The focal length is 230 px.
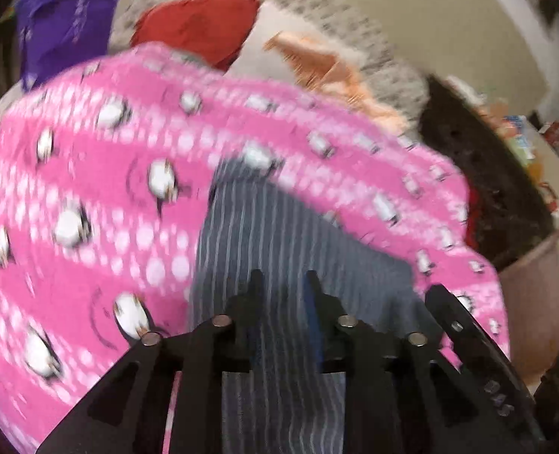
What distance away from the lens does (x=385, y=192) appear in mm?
325

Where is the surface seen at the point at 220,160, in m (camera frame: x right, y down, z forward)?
(-0.062, -0.070, 0.231)

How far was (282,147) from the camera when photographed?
0.921ft

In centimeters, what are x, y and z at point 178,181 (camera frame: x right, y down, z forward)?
(-10.5, -4.7, 22.1)

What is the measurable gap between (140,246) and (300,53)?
24.46 inches

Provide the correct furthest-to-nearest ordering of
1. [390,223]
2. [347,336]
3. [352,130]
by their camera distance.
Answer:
[352,130] → [390,223] → [347,336]

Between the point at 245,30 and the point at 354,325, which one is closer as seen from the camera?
the point at 354,325

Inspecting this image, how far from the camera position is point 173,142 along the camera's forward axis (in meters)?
0.221

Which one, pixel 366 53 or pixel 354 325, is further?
pixel 366 53

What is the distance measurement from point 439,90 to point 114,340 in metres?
1.416

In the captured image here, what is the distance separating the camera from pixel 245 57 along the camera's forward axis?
0.558m

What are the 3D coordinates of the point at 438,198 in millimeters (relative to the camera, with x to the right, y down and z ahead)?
(331, -58, 399)

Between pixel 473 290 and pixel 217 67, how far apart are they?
874mm

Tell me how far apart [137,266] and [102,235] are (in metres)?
0.051

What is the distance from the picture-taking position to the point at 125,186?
202 mm

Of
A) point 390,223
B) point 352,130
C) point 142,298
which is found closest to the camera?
point 142,298

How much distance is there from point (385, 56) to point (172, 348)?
1.025 meters

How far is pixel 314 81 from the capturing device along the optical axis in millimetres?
558

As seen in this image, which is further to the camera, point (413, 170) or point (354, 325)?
point (413, 170)

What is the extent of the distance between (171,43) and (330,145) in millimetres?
608

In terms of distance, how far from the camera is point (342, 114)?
1.337ft

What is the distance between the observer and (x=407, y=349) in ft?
0.210

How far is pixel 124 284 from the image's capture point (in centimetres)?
16.7
